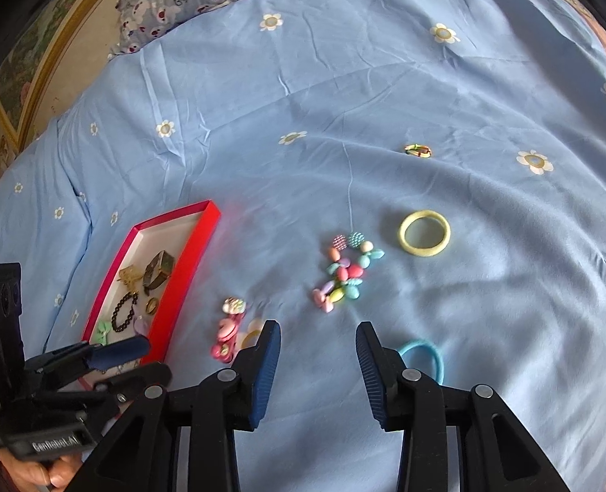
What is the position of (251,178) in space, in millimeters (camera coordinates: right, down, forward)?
(-71, -93, 333)

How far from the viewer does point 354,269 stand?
182 millimetres

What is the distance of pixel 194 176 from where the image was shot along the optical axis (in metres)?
0.46

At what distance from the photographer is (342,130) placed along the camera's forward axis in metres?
0.32

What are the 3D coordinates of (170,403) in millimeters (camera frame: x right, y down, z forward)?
(-45, 51, 63)

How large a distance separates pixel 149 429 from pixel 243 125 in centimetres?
49.0

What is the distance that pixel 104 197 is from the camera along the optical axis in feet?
2.00

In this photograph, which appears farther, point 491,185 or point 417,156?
point 417,156

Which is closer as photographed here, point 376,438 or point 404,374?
point 404,374

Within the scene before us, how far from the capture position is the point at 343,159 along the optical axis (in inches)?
10.54

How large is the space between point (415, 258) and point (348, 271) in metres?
0.05

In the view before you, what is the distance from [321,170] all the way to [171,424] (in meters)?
0.27

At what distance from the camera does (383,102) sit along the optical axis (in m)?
0.32

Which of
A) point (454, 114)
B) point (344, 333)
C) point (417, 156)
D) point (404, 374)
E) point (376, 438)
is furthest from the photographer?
point (454, 114)

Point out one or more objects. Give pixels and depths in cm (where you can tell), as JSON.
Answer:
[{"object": "pink bead bracelet", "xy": [226, 330]}, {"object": "pastel bead bracelet", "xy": [345, 275]}, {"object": "red tray", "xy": [187, 260], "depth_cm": 26.3}, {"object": "blue hair band", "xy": [431, 352]}, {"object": "flowered pillow", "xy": [196, 2]}, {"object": "pale yellow hair band", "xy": [425, 232]}]

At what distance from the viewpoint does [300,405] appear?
5.23 inches

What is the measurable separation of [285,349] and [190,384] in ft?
0.30

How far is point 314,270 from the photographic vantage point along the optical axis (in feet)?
0.66
